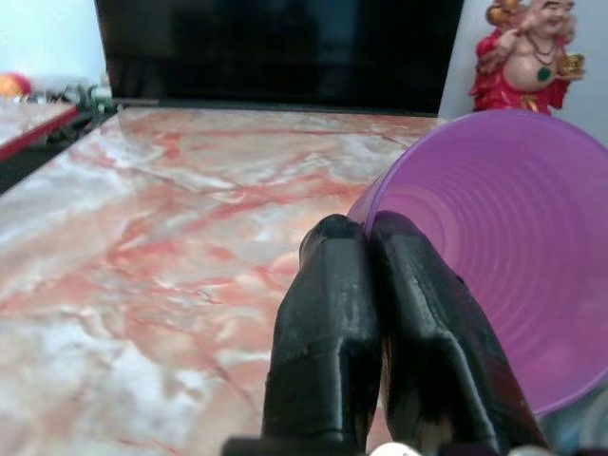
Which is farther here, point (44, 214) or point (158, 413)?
point (44, 214)

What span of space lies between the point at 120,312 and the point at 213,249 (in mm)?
98

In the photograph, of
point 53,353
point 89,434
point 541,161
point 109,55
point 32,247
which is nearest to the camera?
point 541,161

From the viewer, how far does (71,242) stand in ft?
1.135

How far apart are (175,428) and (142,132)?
0.550m

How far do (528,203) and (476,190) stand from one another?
0.017 metres

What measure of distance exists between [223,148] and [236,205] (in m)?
0.195

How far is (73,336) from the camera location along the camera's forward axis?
252 millimetres

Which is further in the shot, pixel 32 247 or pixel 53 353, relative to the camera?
pixel 32 247

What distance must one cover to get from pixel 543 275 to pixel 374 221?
0.076 m

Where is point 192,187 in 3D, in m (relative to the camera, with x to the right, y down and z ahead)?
(-0.139, -0.046, 0.458)

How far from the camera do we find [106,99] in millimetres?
1286

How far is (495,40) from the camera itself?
44.52 inches

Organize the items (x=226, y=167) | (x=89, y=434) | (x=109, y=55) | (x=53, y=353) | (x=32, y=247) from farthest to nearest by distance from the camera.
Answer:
(x=109, y=55), (x=226, y=167), (x=32, y=247), (x=53, y=353), (x=89, y=434)

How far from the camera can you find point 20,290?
28.8 cm

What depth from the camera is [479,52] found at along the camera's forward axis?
1.164 metres

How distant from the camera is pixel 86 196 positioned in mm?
427

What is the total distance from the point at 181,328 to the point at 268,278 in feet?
0.266

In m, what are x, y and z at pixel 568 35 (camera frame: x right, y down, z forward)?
(0.793, -0.577, 1.135)

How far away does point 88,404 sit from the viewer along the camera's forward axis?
0.211 meters

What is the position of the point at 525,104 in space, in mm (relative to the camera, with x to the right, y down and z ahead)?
(705, -389, 1206)

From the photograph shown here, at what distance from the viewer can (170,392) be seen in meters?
0.221

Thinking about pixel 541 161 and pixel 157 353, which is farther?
pixel 157 353
